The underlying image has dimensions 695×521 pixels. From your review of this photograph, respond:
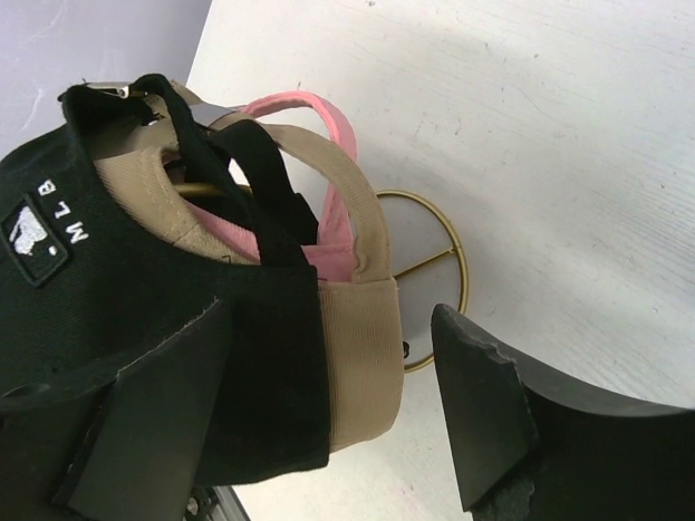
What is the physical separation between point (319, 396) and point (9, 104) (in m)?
0.57

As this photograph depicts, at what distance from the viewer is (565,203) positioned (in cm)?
26.2

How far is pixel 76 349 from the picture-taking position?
150mm

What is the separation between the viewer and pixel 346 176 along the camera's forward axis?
175 mm

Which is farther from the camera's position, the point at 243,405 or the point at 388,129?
the point at 388,129

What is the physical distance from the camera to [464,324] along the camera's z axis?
12.1cm

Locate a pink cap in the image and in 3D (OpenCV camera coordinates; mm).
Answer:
(326, 252), at (-8, -3, 175)

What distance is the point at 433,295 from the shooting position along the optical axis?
321mm

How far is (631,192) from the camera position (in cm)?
23.9

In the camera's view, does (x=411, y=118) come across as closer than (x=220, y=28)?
Yes

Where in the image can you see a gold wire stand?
(463, 269)

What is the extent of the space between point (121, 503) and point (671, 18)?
0.31m

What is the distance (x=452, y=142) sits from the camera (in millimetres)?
313

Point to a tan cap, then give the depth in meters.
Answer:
(366, 346), 0.175 meters

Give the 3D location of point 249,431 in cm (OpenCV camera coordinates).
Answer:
(-3.6, 6.3, 16.1)

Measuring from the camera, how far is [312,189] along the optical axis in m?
0.41

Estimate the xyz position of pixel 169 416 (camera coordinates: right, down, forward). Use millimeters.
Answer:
(-41, 36, 100)

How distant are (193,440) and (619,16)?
0.980ft

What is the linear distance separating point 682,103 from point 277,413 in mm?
252

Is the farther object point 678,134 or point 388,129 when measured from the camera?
point 388,129
